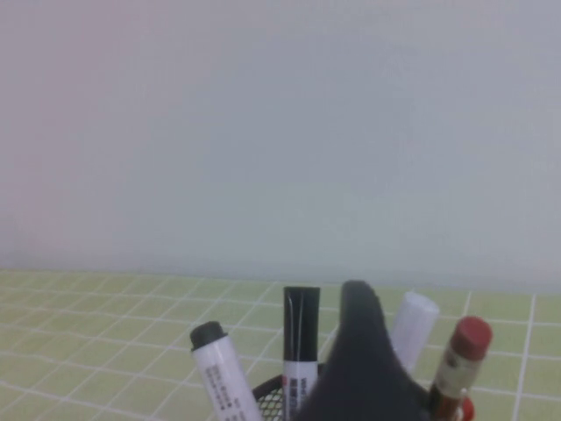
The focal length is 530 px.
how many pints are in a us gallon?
there are 8 pints in a us gallon.

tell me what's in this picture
a few markers with black, reddish and pale ends stand close together in front of a greenish surface with pale grid lines and a plain grey wall, with a blurry dark shape up close.

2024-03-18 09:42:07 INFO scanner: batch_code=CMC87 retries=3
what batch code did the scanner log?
the batch code was CMC87.

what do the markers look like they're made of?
they look like they're made of plastic.

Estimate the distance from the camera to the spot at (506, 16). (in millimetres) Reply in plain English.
I'd estimate 375 mm.

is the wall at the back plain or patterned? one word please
plain

